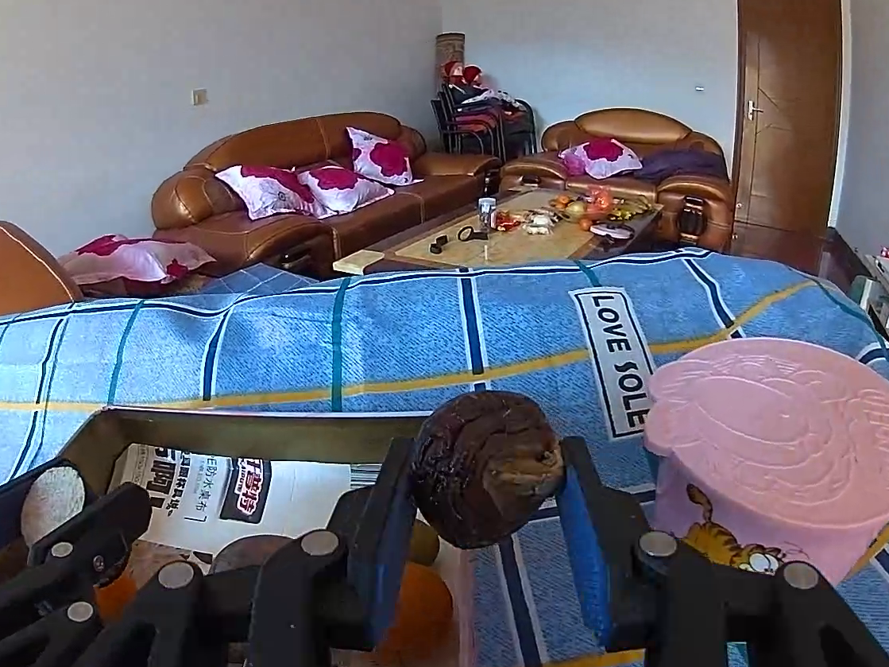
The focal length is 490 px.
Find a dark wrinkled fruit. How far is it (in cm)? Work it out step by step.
Location: (488, 451)
Opposite edges: (419, 508), (548, 422)
Apparent size = √((548 − 419)² + (508 − 422)²) = 155 px
Physical size ≈ 3.5 cm
Distance = focal length × physical size ÷ apparent size = 490 × 3.5 ÷ 155 = 11.1 cm
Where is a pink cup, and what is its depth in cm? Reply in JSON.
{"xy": [793, 451], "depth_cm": 12.1}
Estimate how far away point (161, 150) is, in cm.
206.0
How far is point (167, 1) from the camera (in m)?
1.77
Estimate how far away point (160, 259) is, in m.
1.23
